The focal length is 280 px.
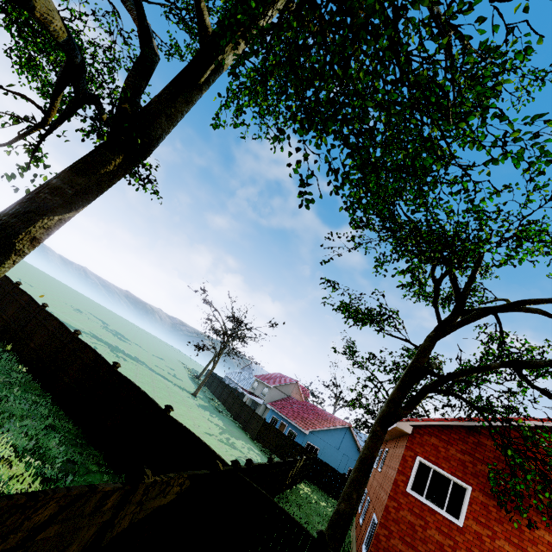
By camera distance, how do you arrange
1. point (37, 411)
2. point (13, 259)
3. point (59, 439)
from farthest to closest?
point (37, 411) > point (59, 439) > point (13, 259)

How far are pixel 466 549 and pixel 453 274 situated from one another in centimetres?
1038

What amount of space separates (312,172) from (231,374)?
7551 centimetres

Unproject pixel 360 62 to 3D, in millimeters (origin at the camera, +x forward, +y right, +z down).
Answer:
(3465, 1056, -2680)

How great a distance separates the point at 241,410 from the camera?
118 feet

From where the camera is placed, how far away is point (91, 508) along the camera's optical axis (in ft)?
13.4

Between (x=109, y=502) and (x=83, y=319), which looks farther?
(x=83, y=319)

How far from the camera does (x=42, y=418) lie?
9.73 m

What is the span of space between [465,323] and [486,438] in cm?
497

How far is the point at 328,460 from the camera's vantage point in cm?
3219

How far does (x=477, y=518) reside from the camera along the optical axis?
10.3 m

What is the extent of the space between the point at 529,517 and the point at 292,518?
930 centimetres

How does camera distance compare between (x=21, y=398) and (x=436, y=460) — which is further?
(x=436, y=460)

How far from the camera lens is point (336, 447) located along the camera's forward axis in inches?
1294

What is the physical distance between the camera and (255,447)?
2753 centimetres

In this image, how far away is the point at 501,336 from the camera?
1207cm

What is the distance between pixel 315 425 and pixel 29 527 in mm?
33461

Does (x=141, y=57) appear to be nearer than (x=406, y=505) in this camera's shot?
Yes

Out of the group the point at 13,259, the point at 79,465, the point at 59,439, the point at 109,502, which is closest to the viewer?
the point at 109,502

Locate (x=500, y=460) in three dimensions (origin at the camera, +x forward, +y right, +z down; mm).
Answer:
(11000, 8955, 7339)

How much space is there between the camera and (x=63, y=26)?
7.21 ft

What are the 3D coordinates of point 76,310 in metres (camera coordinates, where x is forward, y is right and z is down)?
(44.38, -32.10, 5.62)

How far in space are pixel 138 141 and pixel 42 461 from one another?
884 centimetres
